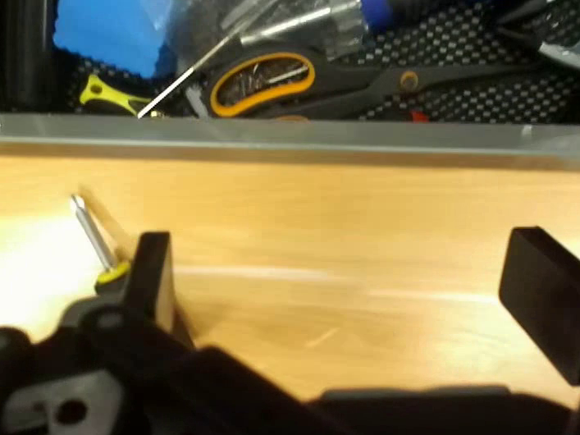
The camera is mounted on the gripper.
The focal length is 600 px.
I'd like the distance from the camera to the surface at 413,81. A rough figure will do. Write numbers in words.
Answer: thirty-five centimetres
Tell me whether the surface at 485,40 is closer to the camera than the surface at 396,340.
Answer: no
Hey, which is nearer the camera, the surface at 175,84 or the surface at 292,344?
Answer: the surface at 292,344
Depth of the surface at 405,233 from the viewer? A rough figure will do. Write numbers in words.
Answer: twenty-seven centimetres
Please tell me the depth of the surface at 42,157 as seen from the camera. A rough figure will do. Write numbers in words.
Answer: twenty-six centimetres
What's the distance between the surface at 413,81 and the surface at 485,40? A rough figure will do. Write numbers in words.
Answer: four centimetres
